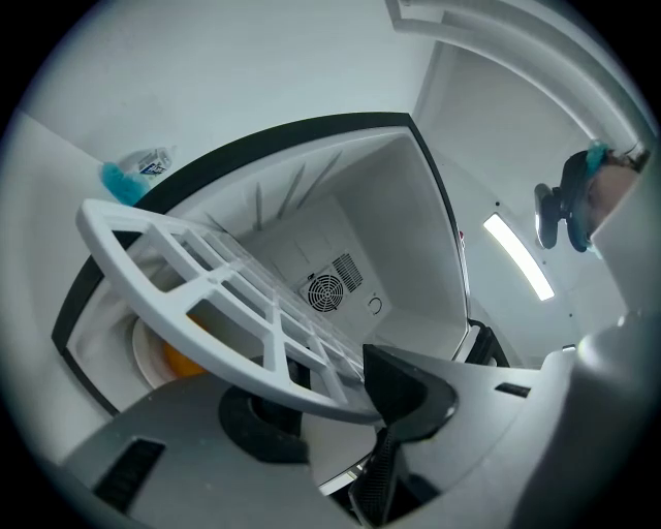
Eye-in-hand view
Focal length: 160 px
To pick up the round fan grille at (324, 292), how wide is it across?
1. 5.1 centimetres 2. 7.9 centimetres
2
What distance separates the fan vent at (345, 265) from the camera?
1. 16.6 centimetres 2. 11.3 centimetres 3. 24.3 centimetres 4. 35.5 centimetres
4
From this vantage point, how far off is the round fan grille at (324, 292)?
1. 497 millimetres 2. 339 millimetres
2
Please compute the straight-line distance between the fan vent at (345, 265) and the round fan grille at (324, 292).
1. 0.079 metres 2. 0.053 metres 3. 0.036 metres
1
